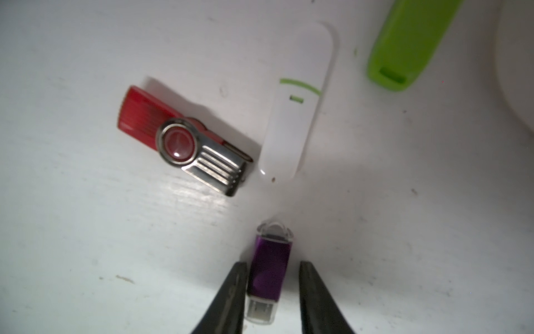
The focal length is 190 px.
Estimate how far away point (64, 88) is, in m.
0.07
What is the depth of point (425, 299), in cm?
9.5
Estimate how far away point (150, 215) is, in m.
0.09
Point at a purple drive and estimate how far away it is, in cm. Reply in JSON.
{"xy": [269, 268], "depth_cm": 8.7}
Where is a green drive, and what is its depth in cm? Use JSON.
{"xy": [405, 43], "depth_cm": 6.6}
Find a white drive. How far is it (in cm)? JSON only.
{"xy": [297, 109], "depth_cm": 7.4}
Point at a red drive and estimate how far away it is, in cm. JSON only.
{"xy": [178, 139], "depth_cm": 7.0}
